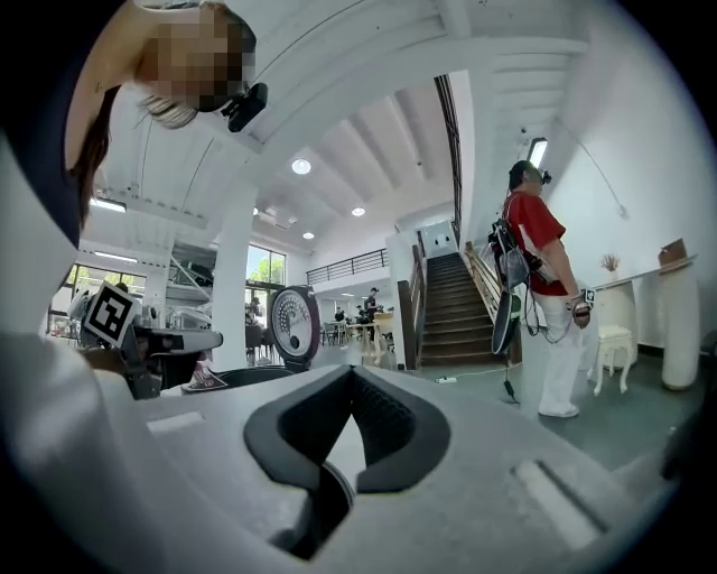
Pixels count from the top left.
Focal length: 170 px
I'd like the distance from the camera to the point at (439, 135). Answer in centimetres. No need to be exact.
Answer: roughly 376 centimetres
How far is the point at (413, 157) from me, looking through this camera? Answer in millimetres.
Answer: roughly 4672 millimetres
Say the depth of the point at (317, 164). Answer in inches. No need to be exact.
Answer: roughly 172 inches
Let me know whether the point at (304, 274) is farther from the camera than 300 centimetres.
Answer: yep
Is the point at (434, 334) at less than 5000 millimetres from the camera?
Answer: yep
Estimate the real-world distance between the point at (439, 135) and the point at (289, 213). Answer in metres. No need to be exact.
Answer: roughly 5.72 metres
